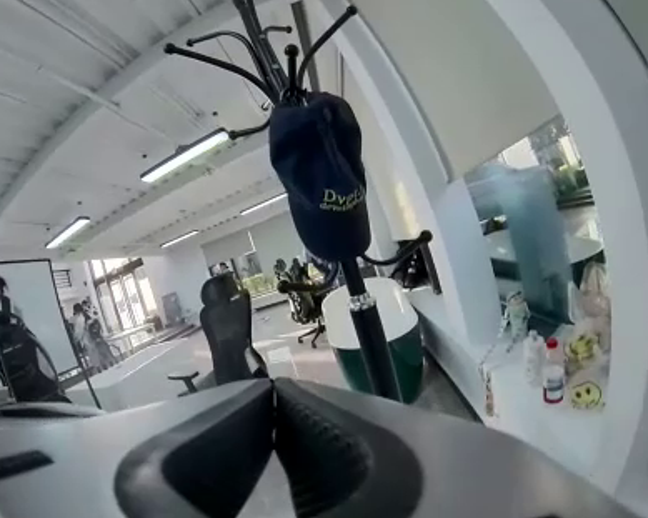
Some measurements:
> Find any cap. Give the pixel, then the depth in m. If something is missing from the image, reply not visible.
(320, 179), 0.34 m
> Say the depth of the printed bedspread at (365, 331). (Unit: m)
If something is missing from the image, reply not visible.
not visible
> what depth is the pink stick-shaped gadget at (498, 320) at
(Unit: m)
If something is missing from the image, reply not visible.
not visible
